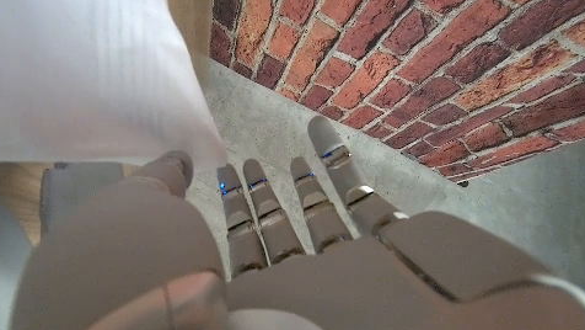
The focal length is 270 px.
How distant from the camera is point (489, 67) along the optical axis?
584mm

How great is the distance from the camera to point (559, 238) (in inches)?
44.56

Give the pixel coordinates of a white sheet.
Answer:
[22,58]

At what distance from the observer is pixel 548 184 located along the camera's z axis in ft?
3.840

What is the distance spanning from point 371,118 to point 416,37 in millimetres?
253

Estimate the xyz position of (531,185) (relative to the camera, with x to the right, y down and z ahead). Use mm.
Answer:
(844, 76, 1138)

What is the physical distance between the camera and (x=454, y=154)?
852 mm

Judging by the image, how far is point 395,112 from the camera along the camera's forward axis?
0.754m

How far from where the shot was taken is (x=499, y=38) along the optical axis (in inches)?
20.95

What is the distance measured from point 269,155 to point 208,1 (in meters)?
0.402

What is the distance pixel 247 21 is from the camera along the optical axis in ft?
2.008

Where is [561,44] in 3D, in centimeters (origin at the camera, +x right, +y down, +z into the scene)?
(41.5, -17.0, 52.3)

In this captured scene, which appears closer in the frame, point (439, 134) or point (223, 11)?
point (223, 11)

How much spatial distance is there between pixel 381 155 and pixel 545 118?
35.6 centimetres

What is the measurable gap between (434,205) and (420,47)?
545 millimetres

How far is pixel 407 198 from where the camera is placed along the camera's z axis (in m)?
0.927

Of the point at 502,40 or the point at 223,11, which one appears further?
the point at 223,11
